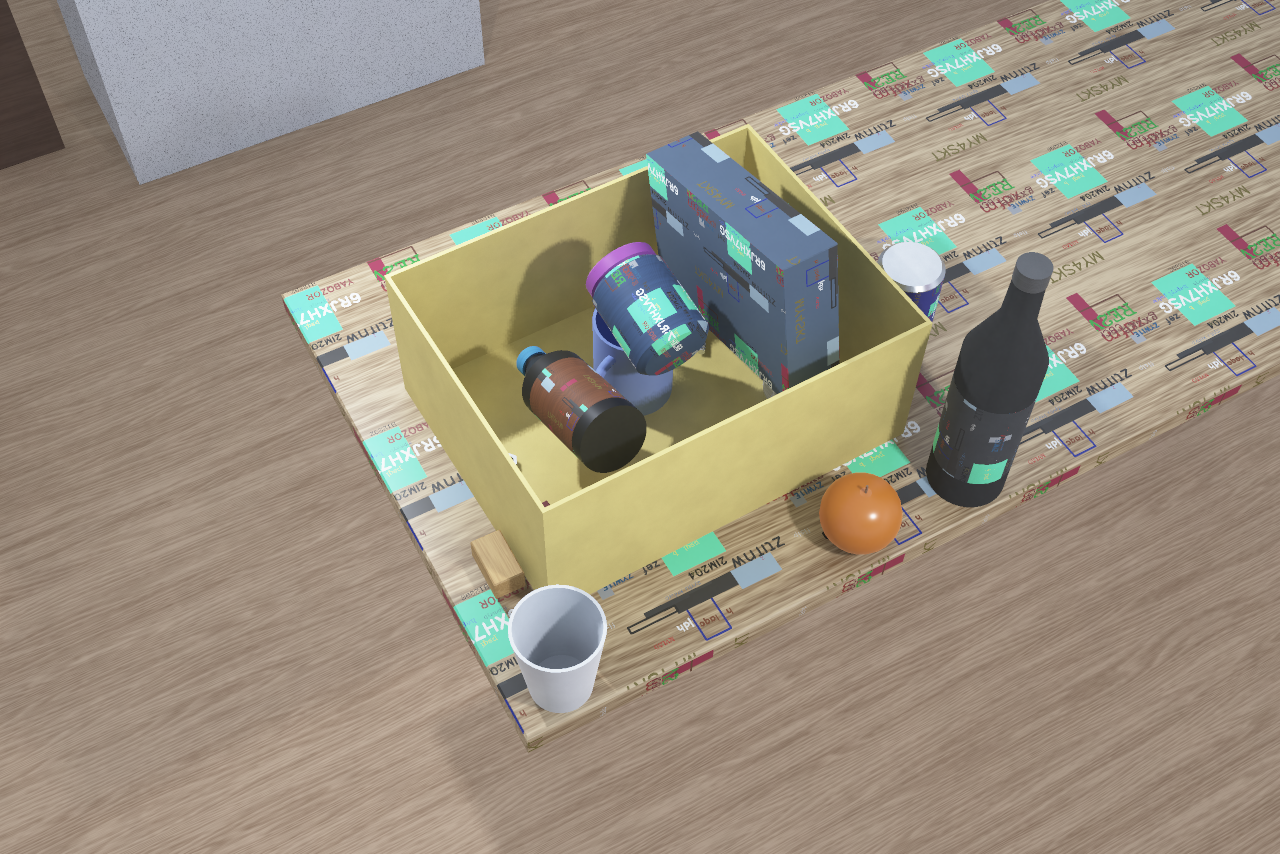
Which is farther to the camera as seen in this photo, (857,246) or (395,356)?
(395,356)

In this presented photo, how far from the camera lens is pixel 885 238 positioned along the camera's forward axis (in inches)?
65.03

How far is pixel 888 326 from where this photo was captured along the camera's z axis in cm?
142.5

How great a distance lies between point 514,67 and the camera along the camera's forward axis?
3.130 m

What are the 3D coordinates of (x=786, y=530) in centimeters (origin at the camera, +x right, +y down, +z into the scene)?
(13.8, 9.8, 142.9)

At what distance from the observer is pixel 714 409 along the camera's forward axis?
59.35 inches

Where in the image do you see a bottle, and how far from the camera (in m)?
(992, 393), 1.306 m

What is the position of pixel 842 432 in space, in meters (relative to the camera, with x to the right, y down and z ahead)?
(0.191, 0.005, 1.423)

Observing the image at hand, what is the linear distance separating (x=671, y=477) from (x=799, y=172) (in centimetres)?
54.3

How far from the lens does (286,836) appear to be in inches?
85.01

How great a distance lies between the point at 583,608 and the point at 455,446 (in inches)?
9.19

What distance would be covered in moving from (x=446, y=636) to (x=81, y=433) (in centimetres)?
75.3

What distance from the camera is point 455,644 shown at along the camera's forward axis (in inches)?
92.25

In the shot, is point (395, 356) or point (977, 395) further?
point (395, 356)

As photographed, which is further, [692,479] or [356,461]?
[356,461]

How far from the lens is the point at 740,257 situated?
4.406 ft

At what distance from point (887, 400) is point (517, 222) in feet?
1.270

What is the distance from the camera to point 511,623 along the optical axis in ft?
4.106
